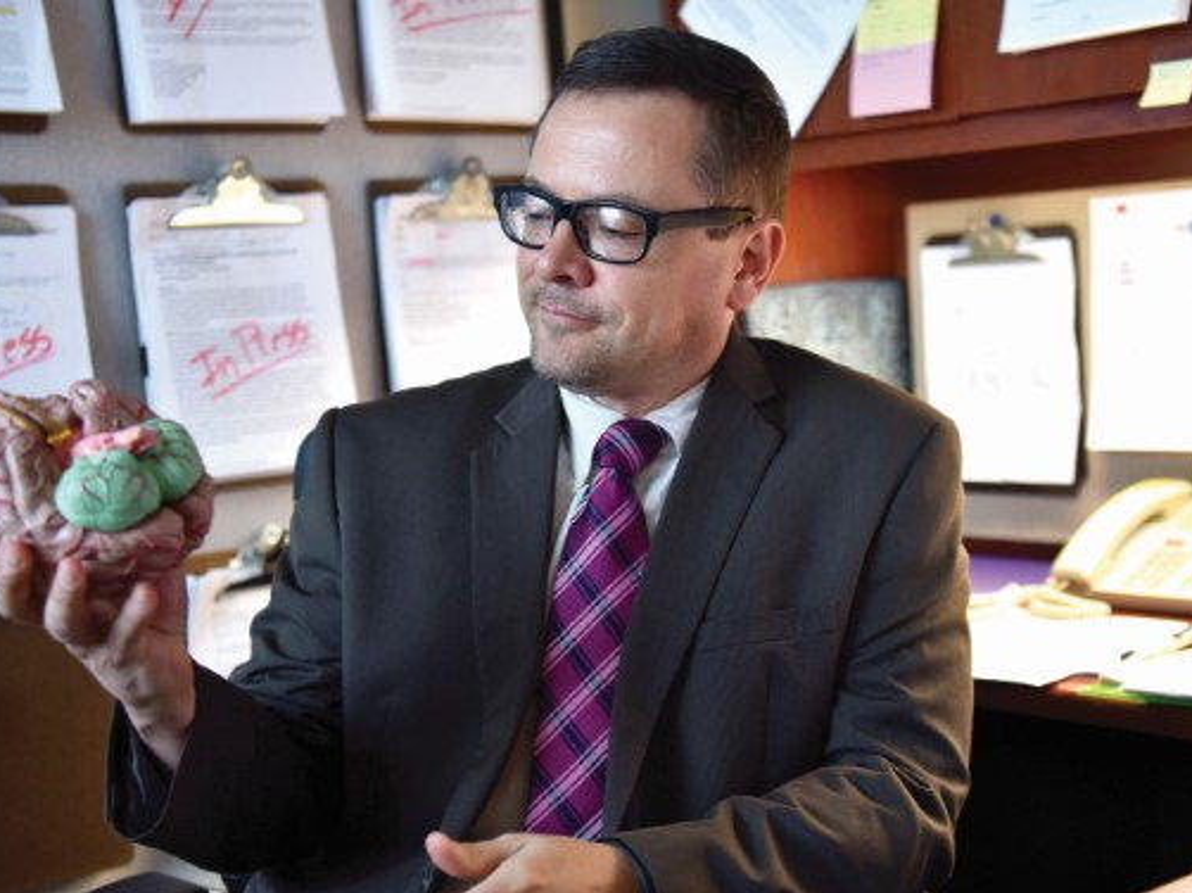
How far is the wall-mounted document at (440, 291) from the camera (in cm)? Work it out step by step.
Edge pixels: (422, 190), (422, 386)
Physical size ≈ 24.3 cm
Size in pixels = 386 − 190 = 196 px
Focal length ≈ 1750 px
Depth = focal length × physical size / size in pixels = 1750 × 24.3 / 196 = 217.0 cm
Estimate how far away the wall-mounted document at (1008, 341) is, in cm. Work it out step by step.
Edge pixels: (1004, 230), (1016, 487)
Physical size ≈ 33.9 cm
Size in pixels = √((1016 − 1004)² + (487 − 230)²) = 257 px
Depth = focal length × physical size / size in pixels = 1750 × 33.9 / 257 = 230.8 cm
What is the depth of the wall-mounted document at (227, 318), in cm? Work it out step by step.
Edge pixels: (277, 195), (277, 475)
Physical size ≈ 31.9 cm
Size in pixels = 475 − 195 = 280 px
Depth = focal length × physical size / size in pixels = 1750 × 31.9 / 280 = 199.4 cm
